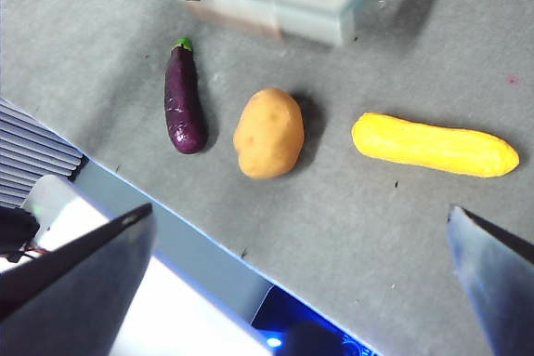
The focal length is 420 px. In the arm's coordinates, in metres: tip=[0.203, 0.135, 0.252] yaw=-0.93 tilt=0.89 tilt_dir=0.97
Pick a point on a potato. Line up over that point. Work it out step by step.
Potato: pixel (267, 134)
Spot straight below the gripper: (412, 291)
Error right in the picture ~ -0.107 m
Error up in the picture ~ 0.131 m
Picture right, in the arm's axes = (cos(yaw), sin(yaw)) = (cos(-0.93), sin(-0.93)) = (0.598, -0.802)
Picture up, in the arm's axes = (-sin(yaw), cos(yaw)) = (0.802, 0.598)
Move = error right * picture right + error up * picture up = -0.107 * (0.598, -0.802) + 0.131 * (0.802, 0.598) = (0.041, 0.164) m
New position = tip + move = (0.203, 0.135) + (0.041, 0.164) = (0.244, 0.299) m
Distance to move = sqrt(0.041**2 + 0.164**2) = 0.169 m
Lined up before the move (within 0.02 m)? 0.169 >= 0.02, so no
